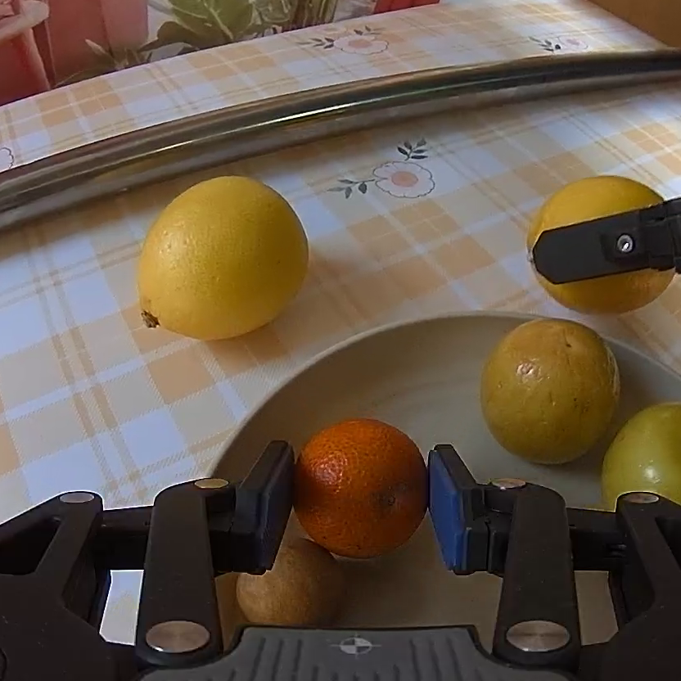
Test: the lemon at (225, 258) width greater than 3 inches? -> No
Depth to the plate at (411, 376), please. (in inches) -> 8.0
Estimate how far from the lens the orange at (361, 475) is. (in inches) -> 5.4
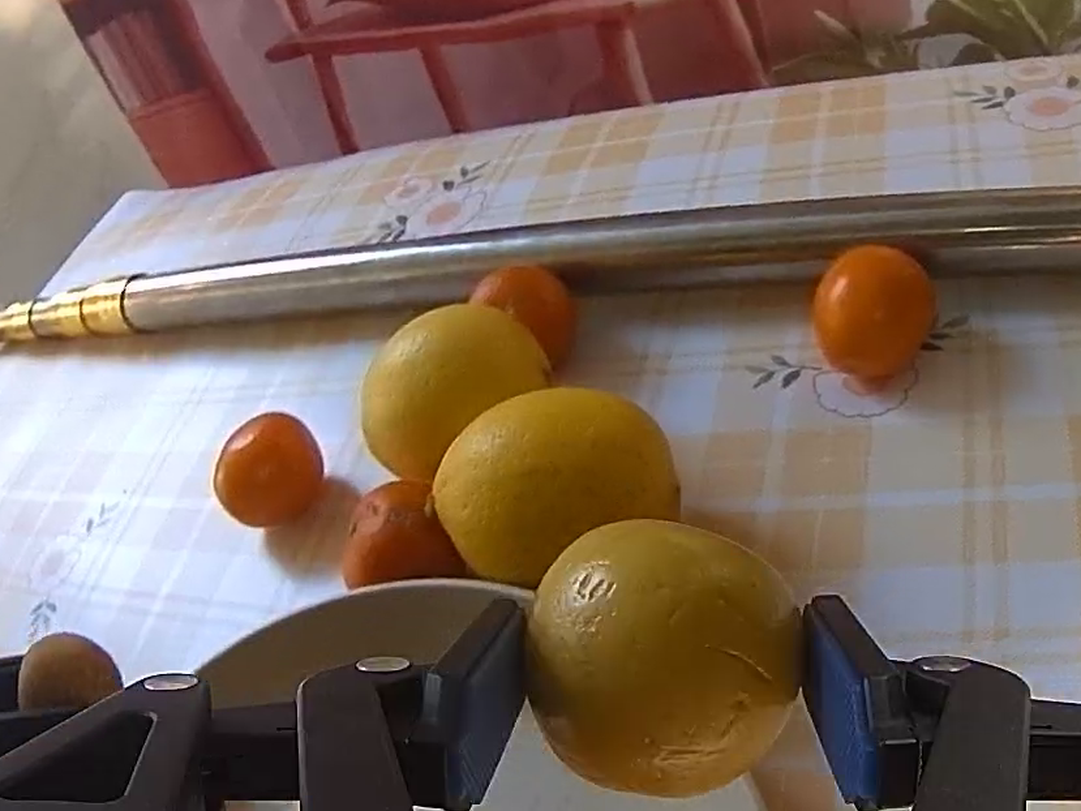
Test: the orange at (873, 308) width greater than 0.6 inches? -> Yes
Depth to the yellow fruit at (661, 636), please. (in inches) -> 4.8
Estimate how far from the lens the brown fruit at (68, 673) is. (in inches) -> 7.4
